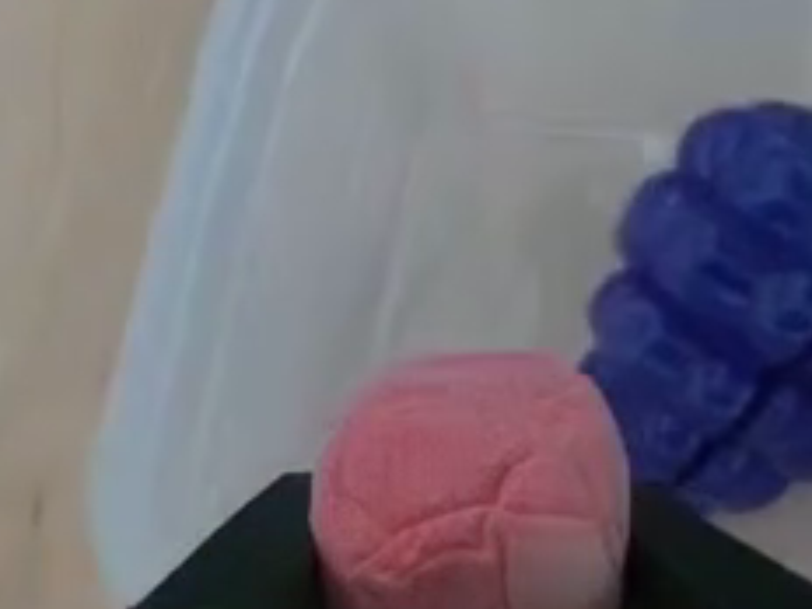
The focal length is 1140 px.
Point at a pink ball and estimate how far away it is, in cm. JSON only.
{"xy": [470, 491], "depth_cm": 8.8}
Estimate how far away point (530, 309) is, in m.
0.197
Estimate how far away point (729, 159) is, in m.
0.152
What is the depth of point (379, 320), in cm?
20.3
